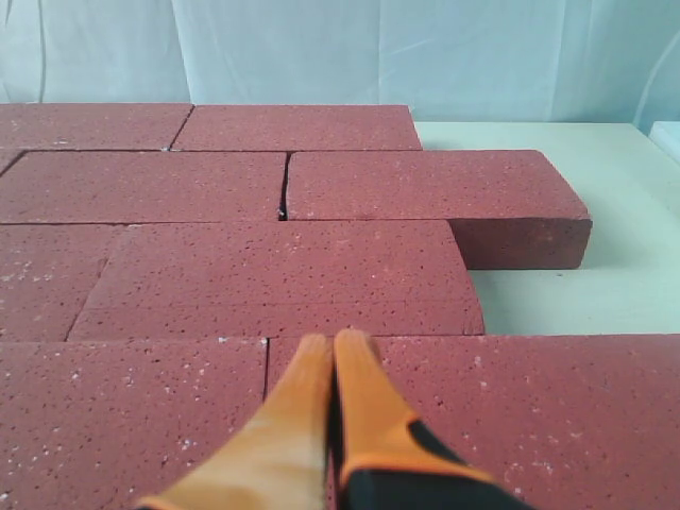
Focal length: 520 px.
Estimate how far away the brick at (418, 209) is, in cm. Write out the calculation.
True span: about 23.0 cm
Opposite edges: (288, 209), (587, 209)
Apparent span = 587 - 288 = 299 px
Distance from the camera = focal length * true span / apparent span = 520 * 23.0 / 299 = 40.0 cm
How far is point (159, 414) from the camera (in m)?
0.249
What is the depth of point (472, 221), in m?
0.395
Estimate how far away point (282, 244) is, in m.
0.364
